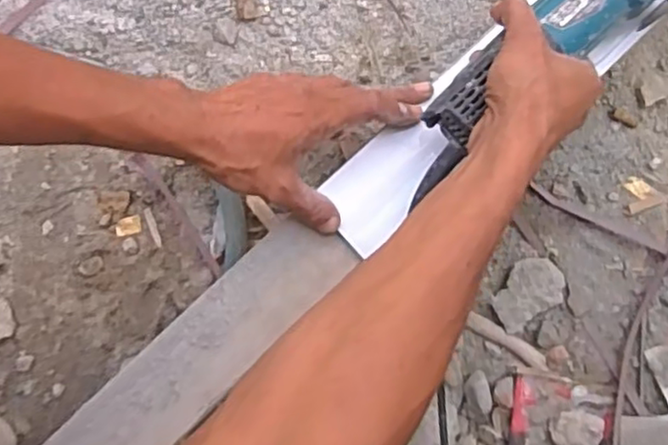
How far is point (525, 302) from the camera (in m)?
0.598
